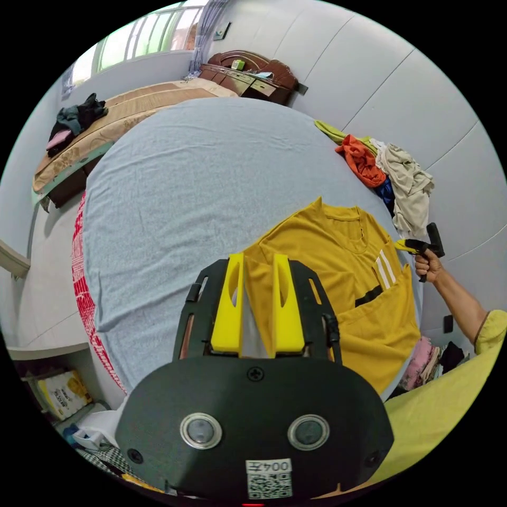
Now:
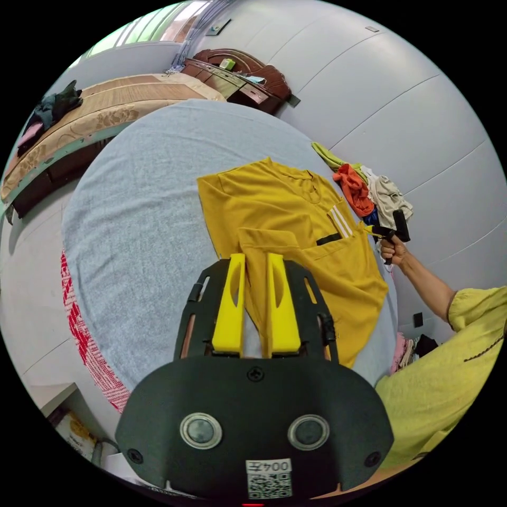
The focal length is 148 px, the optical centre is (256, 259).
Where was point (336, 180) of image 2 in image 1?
[339, 151]
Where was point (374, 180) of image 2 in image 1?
[383, 150]
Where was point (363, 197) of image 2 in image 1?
[369, 166]
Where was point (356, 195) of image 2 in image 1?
[361, 163]
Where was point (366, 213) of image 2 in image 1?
[376, 182]
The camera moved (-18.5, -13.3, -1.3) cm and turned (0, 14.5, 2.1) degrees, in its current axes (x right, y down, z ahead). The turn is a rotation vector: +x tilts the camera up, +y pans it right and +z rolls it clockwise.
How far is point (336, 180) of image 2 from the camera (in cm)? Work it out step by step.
Same point in image 1: (339, 151)
Lens distortion: too large to triangulate
Depth by eye: about 65.6 cm
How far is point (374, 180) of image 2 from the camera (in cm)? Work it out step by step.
Same point in image 1: (383, 150)
Lens distortion: too large to triangulate
Depth by eye: about 63.7 cm
